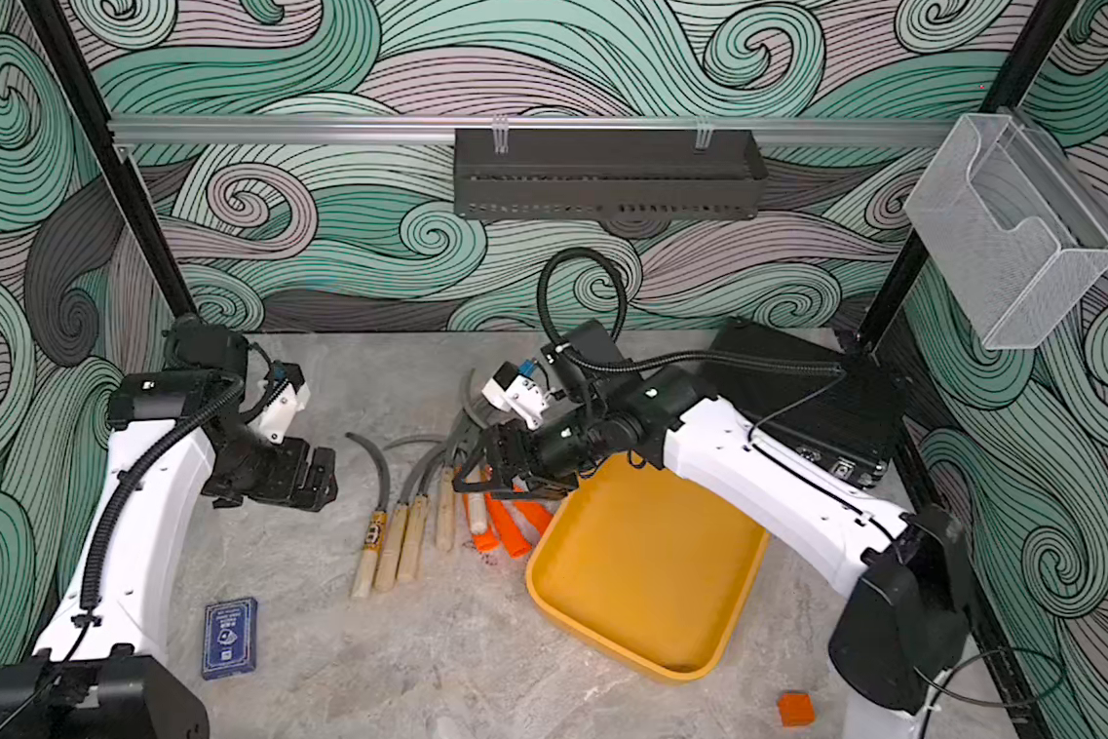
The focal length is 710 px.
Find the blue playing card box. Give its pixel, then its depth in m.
(231, 625), 0.884 m
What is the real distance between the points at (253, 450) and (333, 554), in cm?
35.1
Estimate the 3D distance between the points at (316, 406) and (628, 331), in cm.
55.5
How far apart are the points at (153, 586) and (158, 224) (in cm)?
81.1
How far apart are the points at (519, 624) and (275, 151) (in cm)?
73.8
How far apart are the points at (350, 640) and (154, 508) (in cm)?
47.7
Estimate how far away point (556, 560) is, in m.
0.95
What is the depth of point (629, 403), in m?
0.60
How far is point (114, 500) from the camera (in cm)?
47.4
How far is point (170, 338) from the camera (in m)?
0.64
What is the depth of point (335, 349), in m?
1.23
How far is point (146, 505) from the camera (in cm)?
48.1
